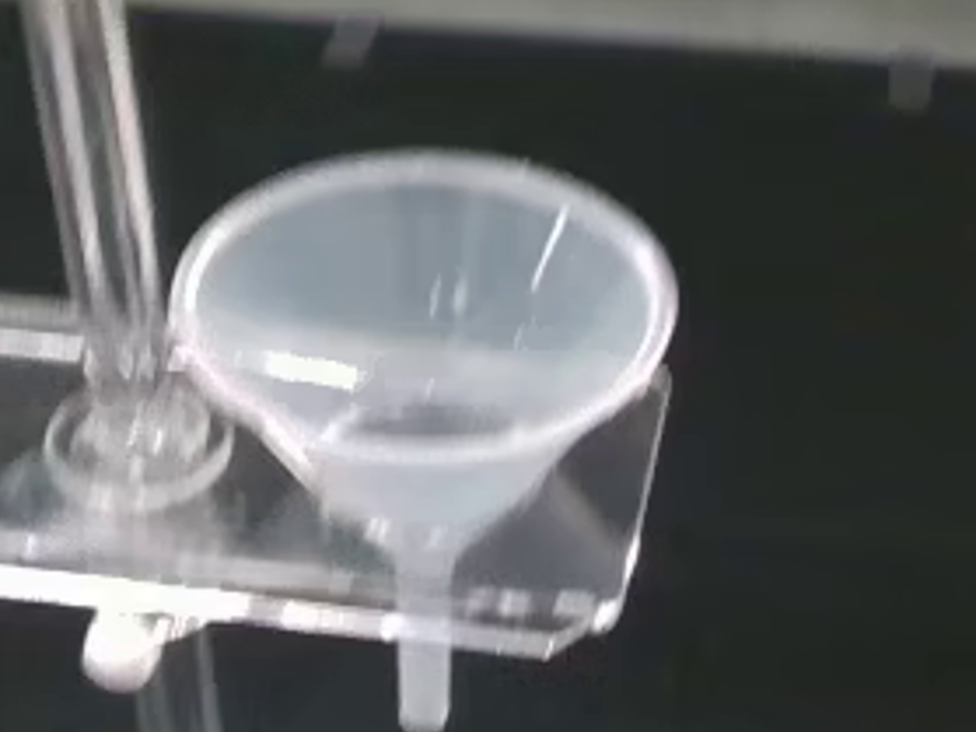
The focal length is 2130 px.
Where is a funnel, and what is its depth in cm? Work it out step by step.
Location: (418, 320)
Edges: (285, 458), (562, 180)
Apparent span = √((562 - 285)² + (458 - 180)²) = 392 px
Physical span ≈ 7.4 cm
Depth = focal length · physical span / apparent span = 2130 · 7.4 / 392 = 40.2 cm
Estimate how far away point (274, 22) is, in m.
0.959
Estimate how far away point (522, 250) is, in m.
0.401
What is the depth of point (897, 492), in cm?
68.2
